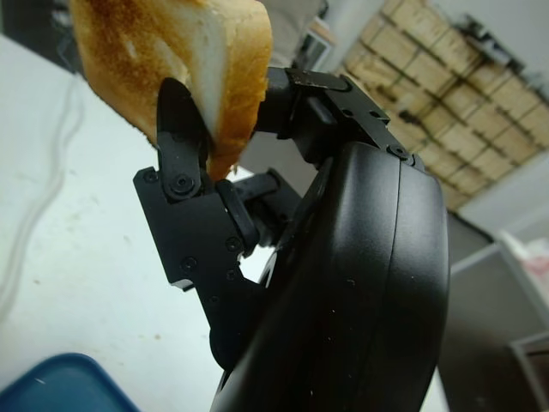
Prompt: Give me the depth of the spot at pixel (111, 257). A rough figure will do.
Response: It's roughly 30 cm from the lens.

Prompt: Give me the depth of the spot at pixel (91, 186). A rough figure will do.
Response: It's roughly 34 cm from the lens.

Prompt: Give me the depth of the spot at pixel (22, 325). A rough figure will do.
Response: It's roughly 22 cm from the lens.

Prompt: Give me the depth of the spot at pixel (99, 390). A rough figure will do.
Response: It's roughly 22 cm from the lens.

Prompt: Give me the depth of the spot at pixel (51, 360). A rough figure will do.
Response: It's roughly 21 cm from the lens.

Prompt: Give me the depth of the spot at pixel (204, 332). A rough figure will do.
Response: It's roughly 30 cm from the lens.

